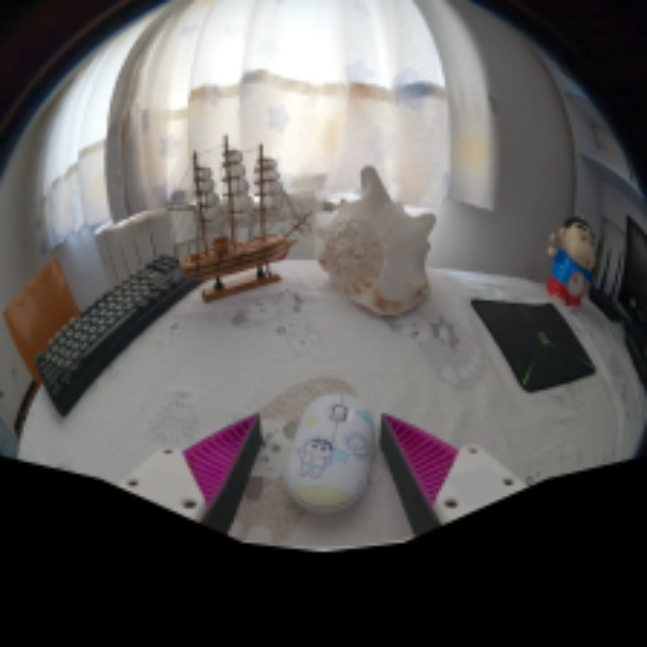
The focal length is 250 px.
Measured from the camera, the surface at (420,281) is 32.5 cm away.
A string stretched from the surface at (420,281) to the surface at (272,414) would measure 25.1 cm.
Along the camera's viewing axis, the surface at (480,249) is 66.1 cm out.
